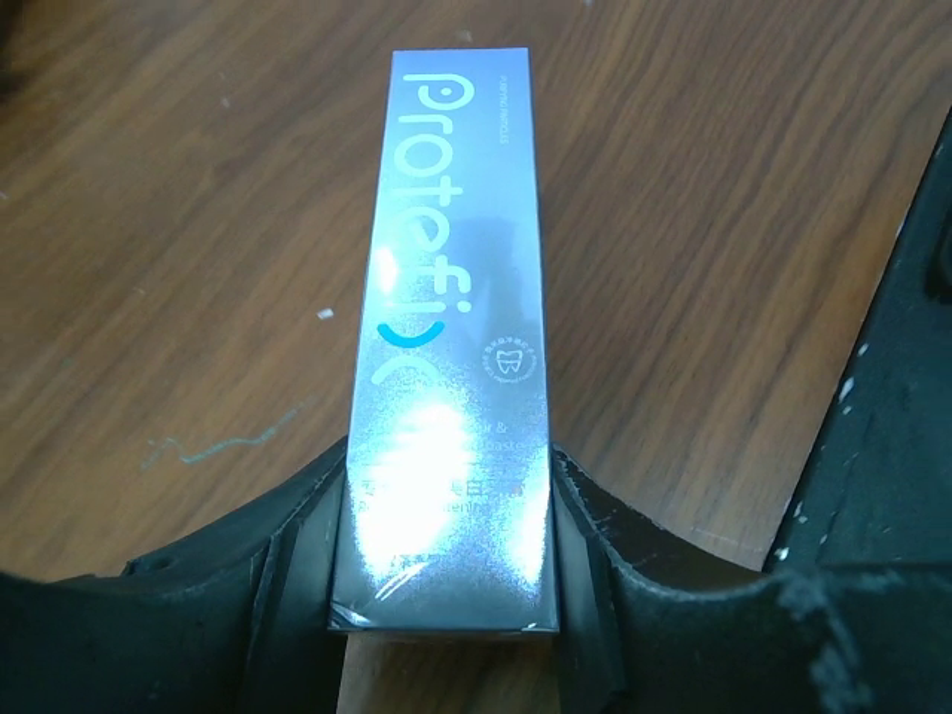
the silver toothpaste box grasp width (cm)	4.2
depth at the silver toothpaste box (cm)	11.2
